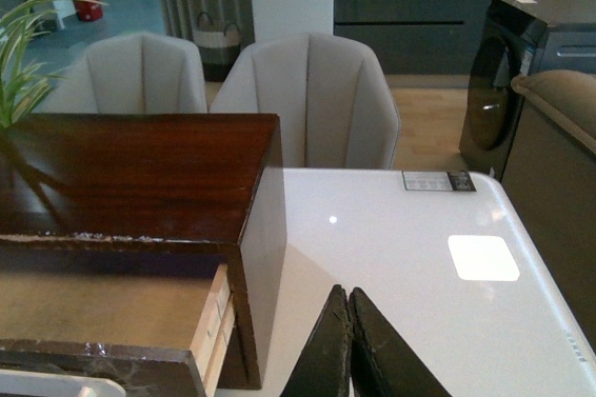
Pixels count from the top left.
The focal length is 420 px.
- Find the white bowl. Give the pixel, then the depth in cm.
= not found
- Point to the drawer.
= (100, 364)
